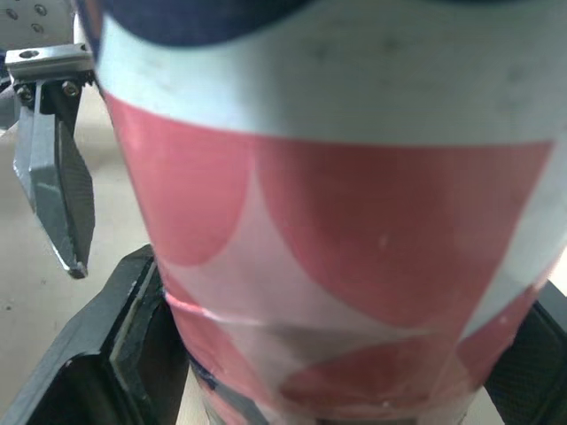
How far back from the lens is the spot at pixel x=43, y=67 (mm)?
Roughly 109 mm
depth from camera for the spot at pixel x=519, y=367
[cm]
Roughly 6.4 cm
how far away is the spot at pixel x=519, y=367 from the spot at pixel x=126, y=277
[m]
Roughly 0.076 m
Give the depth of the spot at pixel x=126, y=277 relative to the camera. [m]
Roughly 0.068 m
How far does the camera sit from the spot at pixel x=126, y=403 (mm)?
Roughly 58 mm
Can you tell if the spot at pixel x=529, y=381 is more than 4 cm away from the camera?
Yes
